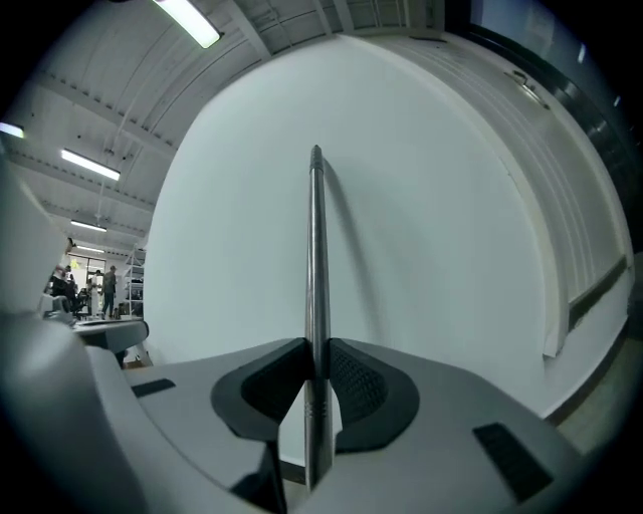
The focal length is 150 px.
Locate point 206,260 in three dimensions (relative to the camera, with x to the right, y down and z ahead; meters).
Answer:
(-0.294, 0.006, 0.339)

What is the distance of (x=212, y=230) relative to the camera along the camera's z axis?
1.132 ft

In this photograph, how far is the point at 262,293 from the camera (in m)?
0.282

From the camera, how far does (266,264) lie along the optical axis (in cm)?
28.8

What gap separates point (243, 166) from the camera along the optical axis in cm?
34.7

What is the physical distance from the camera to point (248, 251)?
30.7 centimetres

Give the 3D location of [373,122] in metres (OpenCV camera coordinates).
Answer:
(0.125, -0.318, 0.276)

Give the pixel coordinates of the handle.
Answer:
(316, 252)

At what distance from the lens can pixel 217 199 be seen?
1.160 feet

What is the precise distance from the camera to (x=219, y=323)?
0.304m

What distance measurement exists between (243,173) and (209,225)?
0.545ft

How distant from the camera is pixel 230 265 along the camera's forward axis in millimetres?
317
